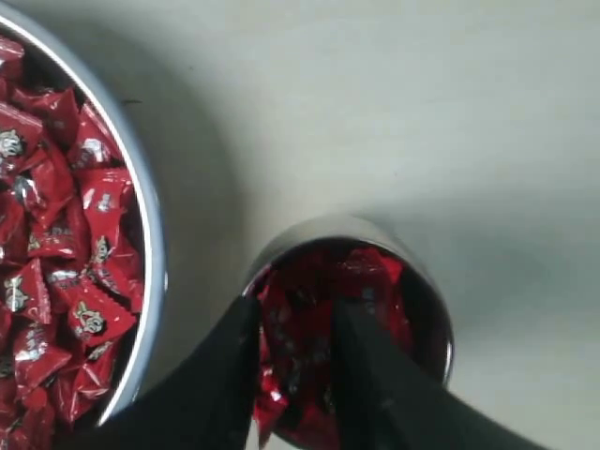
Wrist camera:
Checking the surface at [423, 430] against the surface at [587, 285], the one with less depth is the surface at [423, 430].
In this photo, of the surface at [303, 389] and the surface at [159, 100], the more distant one is the surface at [159, 100].
Along the camera's viewing axis, the surface at [445, 415] is 6.8 cm out.
The z-distance from the camera to the surface at [472, 285] is 21.1 cm.
Along the camera's viewing axis, the surface at [453, 88] is 21.0 cm out.
